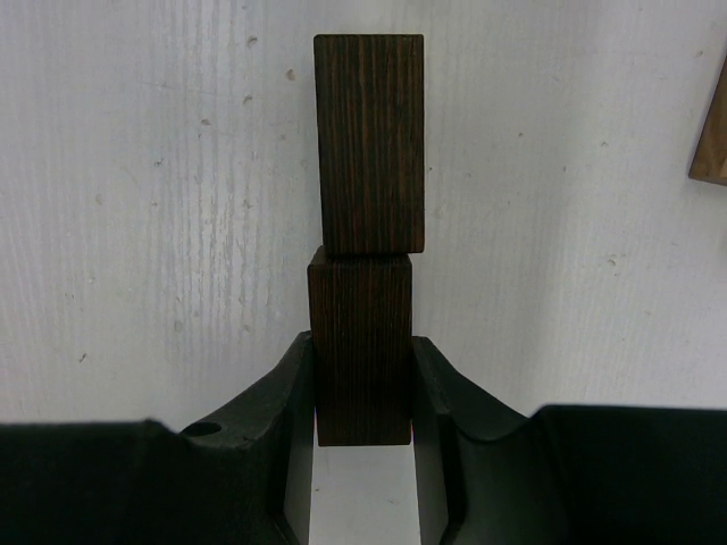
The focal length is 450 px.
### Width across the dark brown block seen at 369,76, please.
2.8 cm

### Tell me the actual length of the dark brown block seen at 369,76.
5.6 cm

